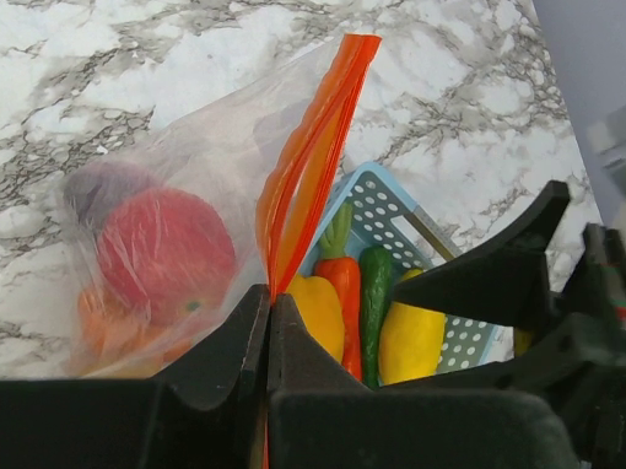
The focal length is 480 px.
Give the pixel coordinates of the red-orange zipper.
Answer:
(311, 152)

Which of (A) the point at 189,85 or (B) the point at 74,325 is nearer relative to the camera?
(B) the point at 74,325

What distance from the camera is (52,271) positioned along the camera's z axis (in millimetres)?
338

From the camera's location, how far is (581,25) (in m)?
0.695

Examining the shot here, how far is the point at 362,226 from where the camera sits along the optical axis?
46.7 centimetres

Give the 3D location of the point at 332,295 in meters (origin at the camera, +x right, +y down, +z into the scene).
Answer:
(0.015, 0.049, 0.390)

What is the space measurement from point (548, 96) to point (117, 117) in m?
0.594

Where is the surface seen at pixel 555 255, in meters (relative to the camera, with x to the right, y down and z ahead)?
(0.328, 0.029, 0.664)

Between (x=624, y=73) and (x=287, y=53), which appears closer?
(x=287, y=53)

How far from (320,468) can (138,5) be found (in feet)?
1.452

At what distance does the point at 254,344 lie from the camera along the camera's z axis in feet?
0.320

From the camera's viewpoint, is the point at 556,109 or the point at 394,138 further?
the point at 556,109

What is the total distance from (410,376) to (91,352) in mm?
269

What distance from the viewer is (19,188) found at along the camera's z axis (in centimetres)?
33.2

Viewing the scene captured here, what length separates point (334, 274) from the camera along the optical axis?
0.425 metres

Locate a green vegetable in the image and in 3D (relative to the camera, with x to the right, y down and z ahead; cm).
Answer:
(376, 287), at (5.9, 5.0, 45.3)

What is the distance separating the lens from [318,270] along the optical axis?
434 mm

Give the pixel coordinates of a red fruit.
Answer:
(163, 251)

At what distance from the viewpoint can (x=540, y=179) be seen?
2.185 feet

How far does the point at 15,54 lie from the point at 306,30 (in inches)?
10.42
